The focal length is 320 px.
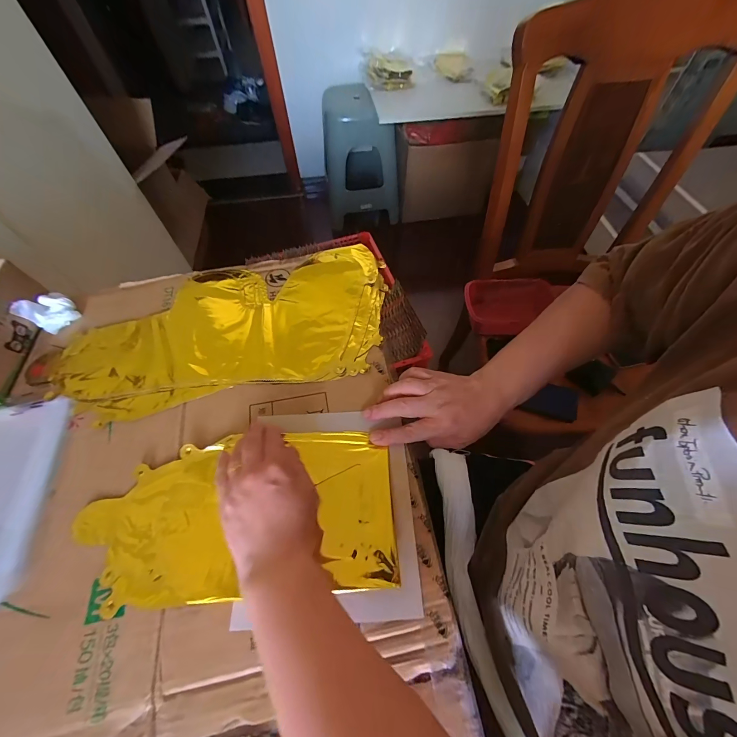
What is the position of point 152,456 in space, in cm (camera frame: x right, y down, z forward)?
(-23.4, 9.6, 34.3)

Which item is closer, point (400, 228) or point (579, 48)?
point (579, 48)

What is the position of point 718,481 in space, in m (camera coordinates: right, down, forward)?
(0.191, 0.062, 0.173)

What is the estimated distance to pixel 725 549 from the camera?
0.168m

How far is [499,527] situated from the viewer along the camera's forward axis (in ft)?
1.303

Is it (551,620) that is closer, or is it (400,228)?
(551,620)

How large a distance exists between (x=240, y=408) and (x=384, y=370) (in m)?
0.177

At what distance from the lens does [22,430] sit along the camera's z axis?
0.366 metres

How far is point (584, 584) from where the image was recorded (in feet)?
0.705

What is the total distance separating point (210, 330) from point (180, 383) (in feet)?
0.276

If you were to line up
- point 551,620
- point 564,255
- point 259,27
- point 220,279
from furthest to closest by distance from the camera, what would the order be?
point 259,27 > point 564,255 > point 220,279 > point 551,620

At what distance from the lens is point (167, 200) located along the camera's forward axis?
5.468 feet

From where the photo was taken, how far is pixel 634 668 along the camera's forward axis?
170 mm

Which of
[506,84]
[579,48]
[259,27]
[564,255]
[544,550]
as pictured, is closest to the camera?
[544,550]

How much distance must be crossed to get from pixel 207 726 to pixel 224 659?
39 mm

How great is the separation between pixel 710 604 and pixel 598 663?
7.7 centimetres

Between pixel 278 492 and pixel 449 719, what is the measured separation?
218 millimetres

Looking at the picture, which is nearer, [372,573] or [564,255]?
[372,573]

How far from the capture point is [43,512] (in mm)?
324

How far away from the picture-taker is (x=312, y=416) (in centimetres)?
36.5

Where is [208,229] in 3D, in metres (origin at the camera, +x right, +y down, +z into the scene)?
(-0.817, -0.711, 1.620)

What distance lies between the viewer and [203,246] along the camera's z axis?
1650mm

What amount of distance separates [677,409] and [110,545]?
18.53 inches
